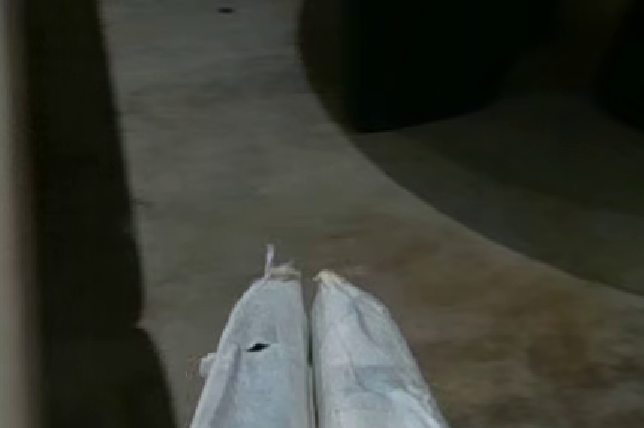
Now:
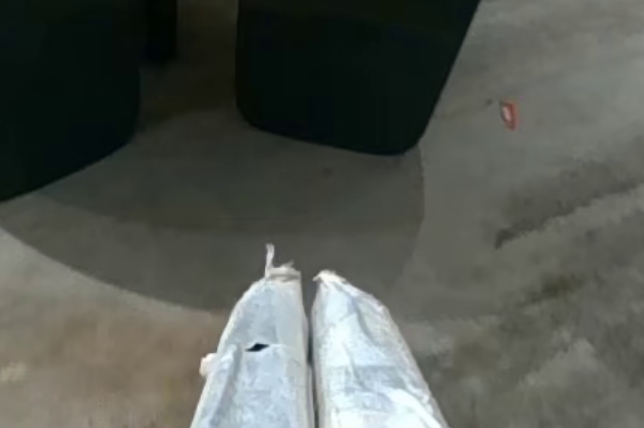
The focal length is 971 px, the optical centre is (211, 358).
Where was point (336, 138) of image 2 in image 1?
out of view
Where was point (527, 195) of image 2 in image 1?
out of view
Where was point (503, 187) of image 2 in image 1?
out of view
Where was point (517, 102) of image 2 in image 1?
out of view
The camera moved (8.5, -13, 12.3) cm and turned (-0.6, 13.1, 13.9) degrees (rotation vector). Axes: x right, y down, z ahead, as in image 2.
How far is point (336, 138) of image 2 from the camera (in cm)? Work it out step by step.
Same point in image 1: out of view, so can't triangulate
Estimated depth ≈ 124.6 cm
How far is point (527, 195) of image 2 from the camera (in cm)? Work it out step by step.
Same point in image 1: out of view, so can't triangulate
Estimated depth ≈ 120.5 cm
